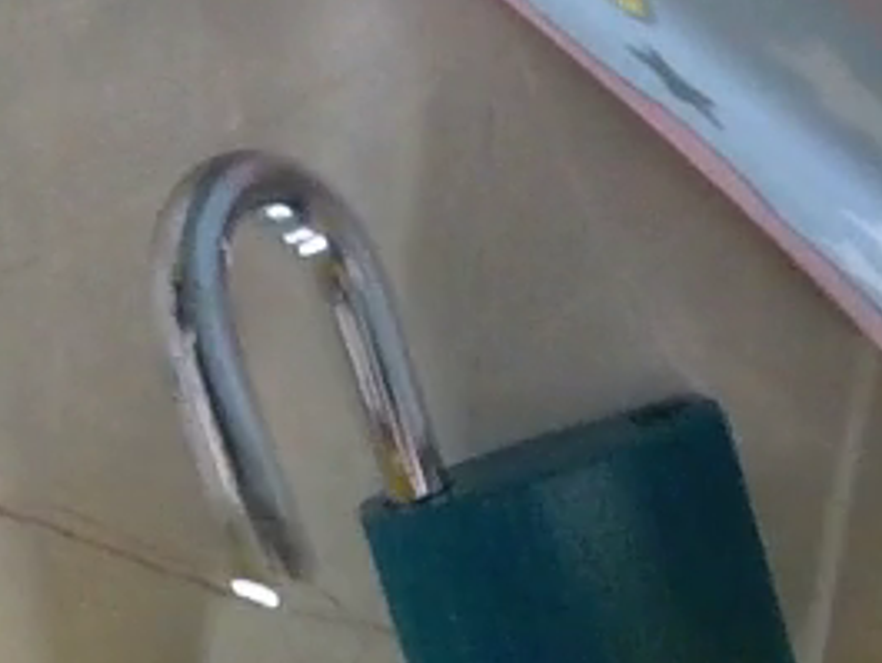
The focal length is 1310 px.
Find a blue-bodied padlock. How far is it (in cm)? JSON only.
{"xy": [577, 581], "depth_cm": 8.2}
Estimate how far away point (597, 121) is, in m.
0.090
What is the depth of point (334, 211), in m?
0.091
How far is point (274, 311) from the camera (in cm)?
9.1
